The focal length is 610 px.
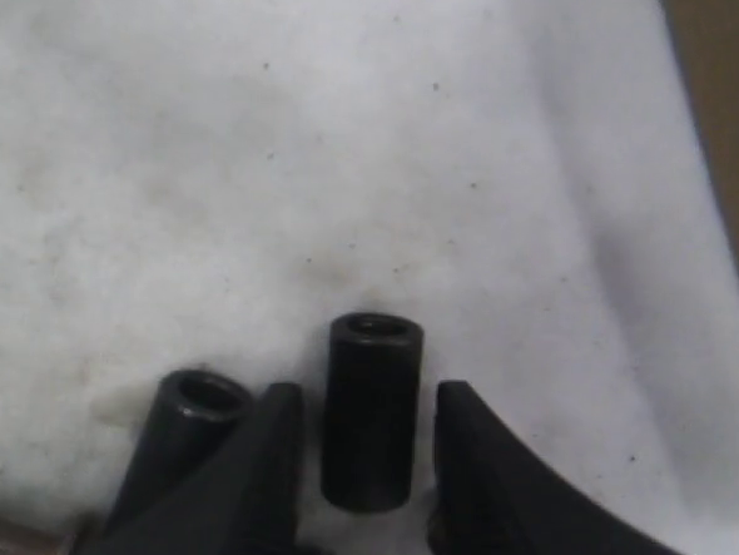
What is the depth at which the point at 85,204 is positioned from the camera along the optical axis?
11.0 centimetres

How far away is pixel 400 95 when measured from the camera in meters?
0.115

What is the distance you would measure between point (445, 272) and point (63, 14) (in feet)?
0.269

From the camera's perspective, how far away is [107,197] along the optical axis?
110 mm

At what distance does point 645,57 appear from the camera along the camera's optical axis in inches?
4.78

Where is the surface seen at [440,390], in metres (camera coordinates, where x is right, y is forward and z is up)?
(0.013, 0.114, -0.021)

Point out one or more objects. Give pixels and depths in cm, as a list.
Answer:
- neighbour sleeve (186, 421): 10.7 cm

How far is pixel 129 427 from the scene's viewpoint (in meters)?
0.121

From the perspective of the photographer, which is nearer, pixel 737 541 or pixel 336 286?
pixel 336 286

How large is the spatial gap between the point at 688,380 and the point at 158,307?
117 millimetres

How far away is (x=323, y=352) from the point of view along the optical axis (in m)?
0.125

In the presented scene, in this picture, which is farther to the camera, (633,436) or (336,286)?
(633,436)

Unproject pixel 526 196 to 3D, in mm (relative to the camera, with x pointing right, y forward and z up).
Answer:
(32, 124, 17)

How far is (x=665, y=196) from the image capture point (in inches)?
5.11

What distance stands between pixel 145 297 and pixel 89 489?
0.132 feet

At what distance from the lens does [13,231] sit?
0.109 meters

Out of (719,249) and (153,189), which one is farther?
(719,249)

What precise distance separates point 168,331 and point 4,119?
0.046 m
